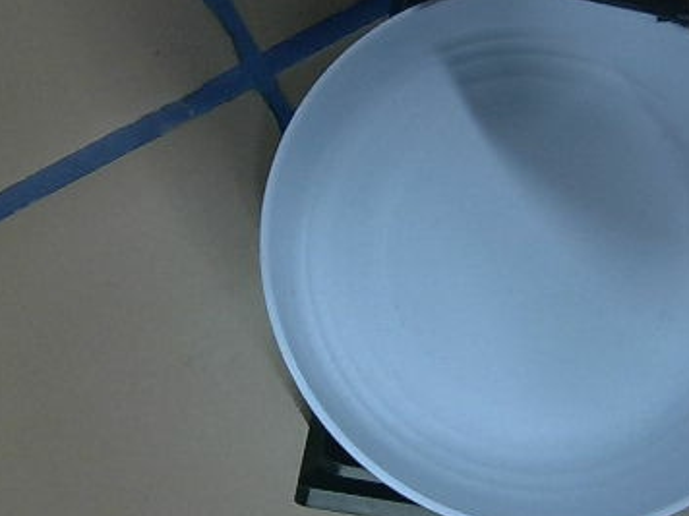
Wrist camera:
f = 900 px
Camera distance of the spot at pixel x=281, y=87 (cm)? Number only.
36.2
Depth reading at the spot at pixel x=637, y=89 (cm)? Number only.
33.8
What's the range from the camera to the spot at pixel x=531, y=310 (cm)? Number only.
35.2
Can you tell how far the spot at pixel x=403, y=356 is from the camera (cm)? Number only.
35.1
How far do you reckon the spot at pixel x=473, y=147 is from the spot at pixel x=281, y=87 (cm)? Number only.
8.0
